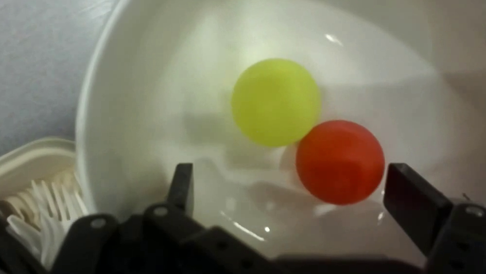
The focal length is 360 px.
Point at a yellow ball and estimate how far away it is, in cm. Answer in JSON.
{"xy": [277, 95], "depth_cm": 16.8}
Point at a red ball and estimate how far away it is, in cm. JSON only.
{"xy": [339, 156], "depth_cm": 16.0}
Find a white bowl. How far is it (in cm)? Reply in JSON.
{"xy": [395, 23], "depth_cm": 16.1}
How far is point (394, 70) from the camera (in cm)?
17.5
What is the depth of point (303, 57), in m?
0.177
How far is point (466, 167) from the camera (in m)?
0.161
